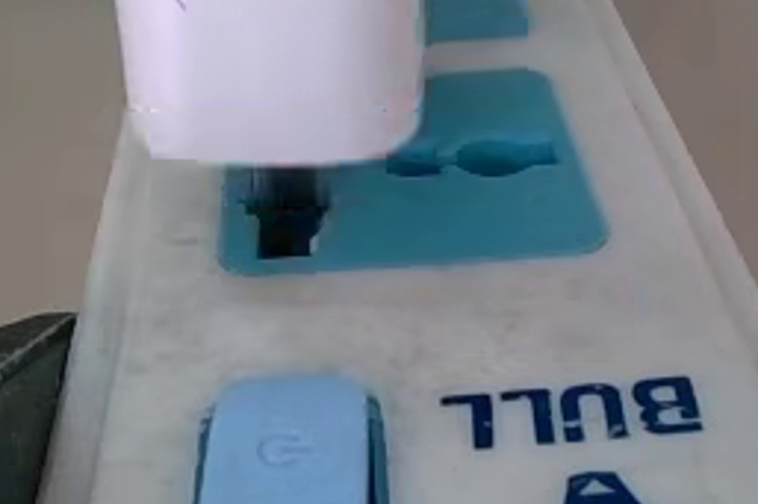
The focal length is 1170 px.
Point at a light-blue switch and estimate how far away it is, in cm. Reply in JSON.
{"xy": [284, 502], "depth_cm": 7.2}
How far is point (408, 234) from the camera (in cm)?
9.7
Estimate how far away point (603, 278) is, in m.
0.091
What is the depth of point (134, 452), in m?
0.080
